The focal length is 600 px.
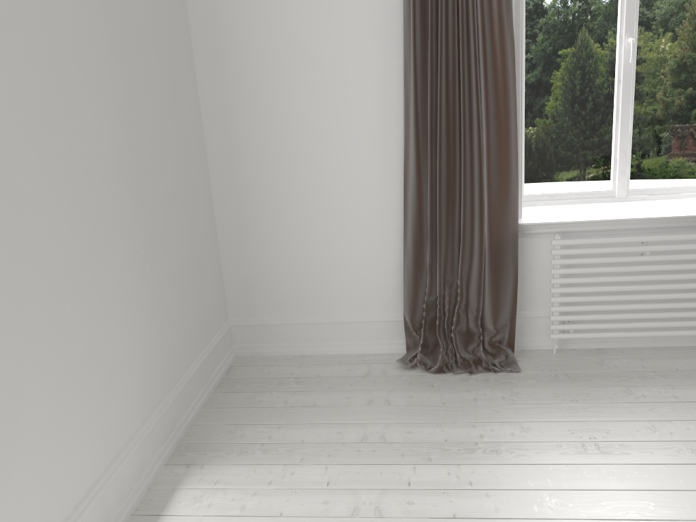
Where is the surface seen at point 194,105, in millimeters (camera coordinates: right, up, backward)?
(-729, 742, -2866)

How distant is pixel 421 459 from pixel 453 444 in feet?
0.52

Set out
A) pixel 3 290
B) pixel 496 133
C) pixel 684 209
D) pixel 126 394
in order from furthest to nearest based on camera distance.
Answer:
pixel 684 209 → pixel 496 133 → pixel 126 394 → pixel 3 290

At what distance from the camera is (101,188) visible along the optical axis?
1.99 meters

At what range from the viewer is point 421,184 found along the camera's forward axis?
9.23 ft

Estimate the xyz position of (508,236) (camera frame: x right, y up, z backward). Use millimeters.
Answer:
(747, 113, -2812)

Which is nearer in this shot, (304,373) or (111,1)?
(111,1)

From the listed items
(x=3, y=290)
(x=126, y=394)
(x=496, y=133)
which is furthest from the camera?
(x=496, y=133)

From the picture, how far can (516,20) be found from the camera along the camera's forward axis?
2712mm

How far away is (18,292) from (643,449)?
2.12 m

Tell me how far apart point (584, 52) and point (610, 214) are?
2.74 ft

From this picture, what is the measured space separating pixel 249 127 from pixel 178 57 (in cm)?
45

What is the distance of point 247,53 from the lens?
9.35 feet

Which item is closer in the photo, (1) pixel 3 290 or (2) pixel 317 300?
(1) pixel 3 290

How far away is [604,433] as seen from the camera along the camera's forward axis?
7.60 ft

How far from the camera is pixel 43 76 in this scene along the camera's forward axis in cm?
170

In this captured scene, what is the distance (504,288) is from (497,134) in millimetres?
719

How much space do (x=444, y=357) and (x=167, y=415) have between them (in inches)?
51.1

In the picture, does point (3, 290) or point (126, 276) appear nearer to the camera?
point (3, 290)

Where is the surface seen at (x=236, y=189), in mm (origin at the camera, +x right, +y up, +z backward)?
(-560, 361, -3035)

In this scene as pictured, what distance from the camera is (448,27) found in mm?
2624

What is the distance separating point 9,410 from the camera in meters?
1.51

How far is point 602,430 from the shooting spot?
2334mm
